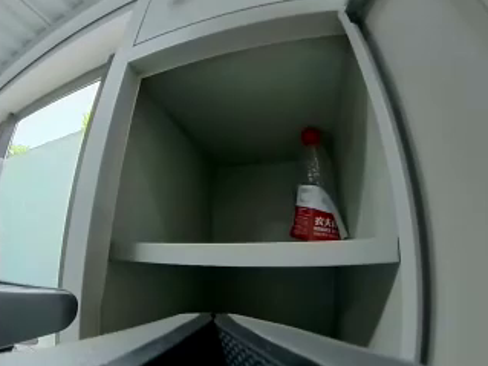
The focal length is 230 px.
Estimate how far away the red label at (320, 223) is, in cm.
36.5
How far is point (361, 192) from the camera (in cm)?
26.4
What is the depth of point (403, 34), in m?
0.114
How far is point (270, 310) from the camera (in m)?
0.498
